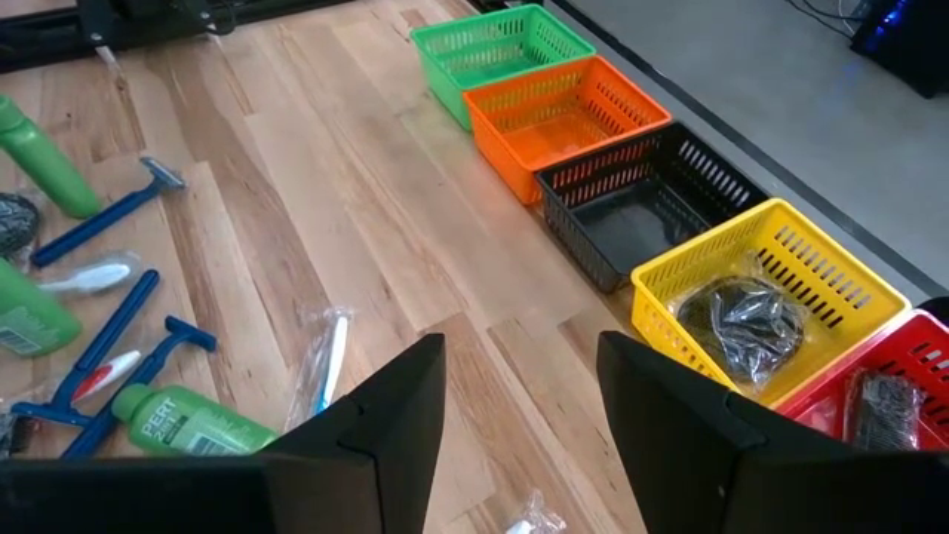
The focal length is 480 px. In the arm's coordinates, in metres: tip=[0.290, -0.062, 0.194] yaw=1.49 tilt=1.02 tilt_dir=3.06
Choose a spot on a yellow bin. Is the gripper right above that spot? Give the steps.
Yellow bin: at (851, 301)
Spot straight below the gripper: (499, 521)
Offset right in the image ≈ 0.251 m
Offset up in the image ≈ 0.135 m
Image right, in the arm's axes = (cos(yaw), sin(yaw)) = (cos(1.49), sin(1.49)) = (0.081, 0.997)
Image up, in the arm's axes = (-sin(yaw), cos(yaw)) = (-0.997, 0.081)
Move = offset right × image right + offset up × image up = 0.251 × (0.081, 0.997) + 0.135 × (-0.997, 0.081) = (-0.114, 0.261) m
Target = tip + move = (0.290, -0.062) + (-0.114, 0.261) = (0.176, 0.199) m
Distance to move = √((-0.114)² + 0.261²) = 0.285 m
Lined up (within 0.02 m)? 0.285 ≥ 0.02, so no
